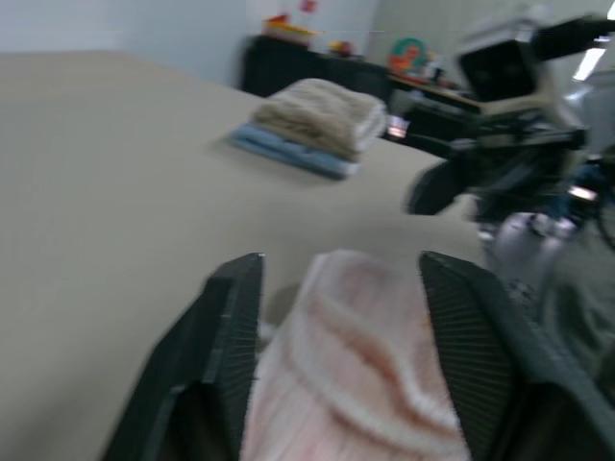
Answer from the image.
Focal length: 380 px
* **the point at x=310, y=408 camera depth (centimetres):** 18.4
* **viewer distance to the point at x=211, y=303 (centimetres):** 7.2
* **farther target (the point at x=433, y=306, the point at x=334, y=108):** point at x=334, y=108
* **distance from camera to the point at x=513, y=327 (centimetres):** 6.4
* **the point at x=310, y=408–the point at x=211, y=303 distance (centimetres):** 13.6
